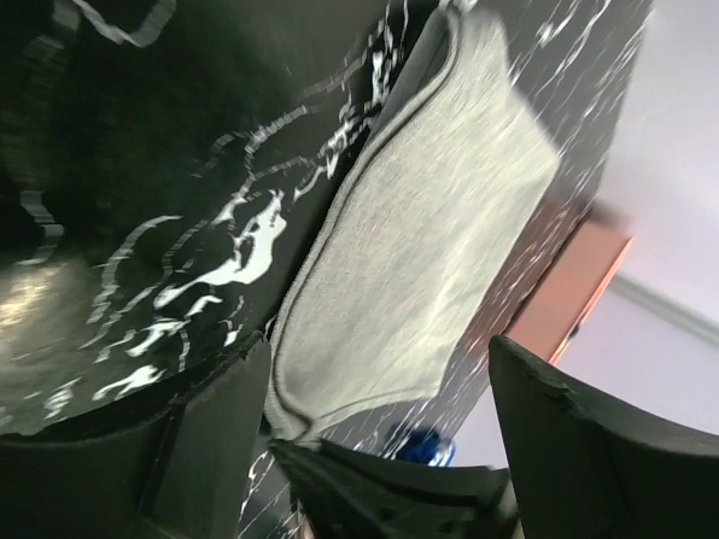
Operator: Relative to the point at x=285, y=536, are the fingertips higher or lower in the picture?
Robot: The fingertips are higher in the picture.
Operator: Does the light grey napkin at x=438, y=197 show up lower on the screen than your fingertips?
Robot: No.
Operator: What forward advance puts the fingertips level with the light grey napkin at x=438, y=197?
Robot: Estimated 128mm.
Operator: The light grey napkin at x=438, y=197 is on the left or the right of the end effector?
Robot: Right!
